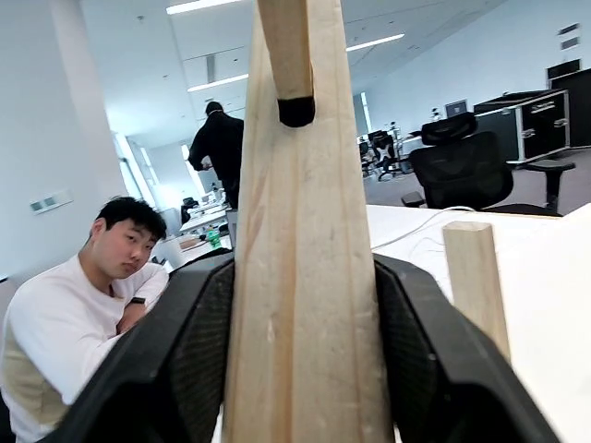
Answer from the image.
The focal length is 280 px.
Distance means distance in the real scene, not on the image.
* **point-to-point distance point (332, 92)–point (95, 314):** 98.0 cm.
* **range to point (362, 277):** 7.8 cm.
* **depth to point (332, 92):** 10.3 cm.
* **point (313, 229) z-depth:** 8.5 cm.
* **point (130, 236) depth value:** 91.3 cm.
